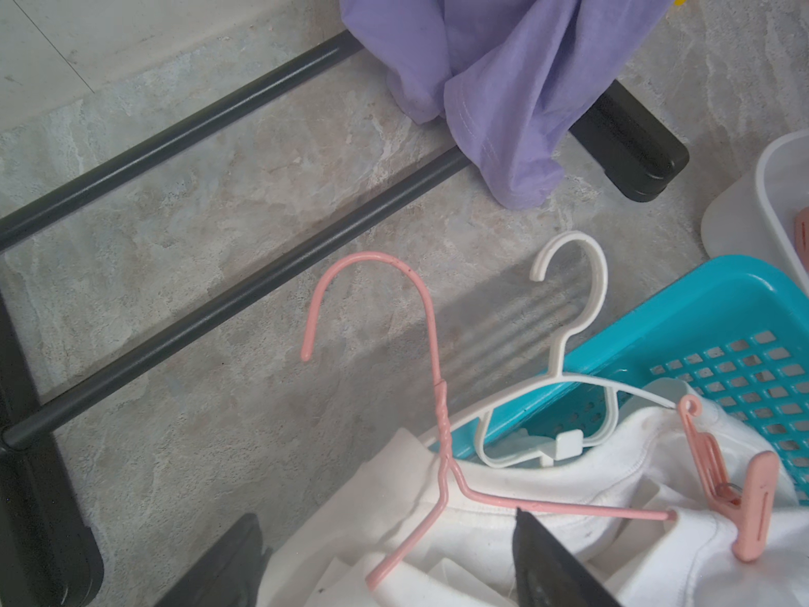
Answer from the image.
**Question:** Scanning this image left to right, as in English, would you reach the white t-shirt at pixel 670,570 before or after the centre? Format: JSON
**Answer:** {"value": "after"}

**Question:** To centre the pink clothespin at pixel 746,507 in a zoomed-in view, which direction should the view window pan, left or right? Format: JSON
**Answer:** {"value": "right"}

